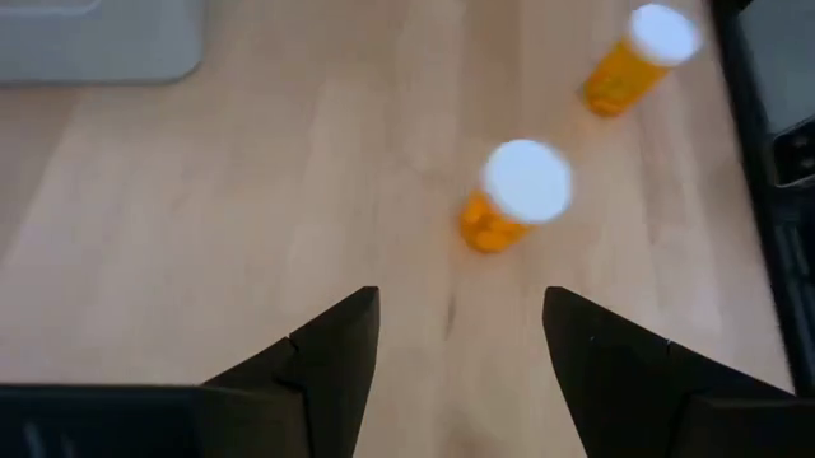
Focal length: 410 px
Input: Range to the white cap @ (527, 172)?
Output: Roughly 20.7 centimeters.
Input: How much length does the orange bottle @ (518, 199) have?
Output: Roughly 7.0 centimeters.
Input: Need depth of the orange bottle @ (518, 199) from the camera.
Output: Roughly 20.0 centimeters.
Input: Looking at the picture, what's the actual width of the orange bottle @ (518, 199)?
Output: Roughly 3.9 centimeters.
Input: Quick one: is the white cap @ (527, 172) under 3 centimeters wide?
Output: No.
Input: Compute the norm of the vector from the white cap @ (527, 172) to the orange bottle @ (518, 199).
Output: Roughly 1.7 centimeters.
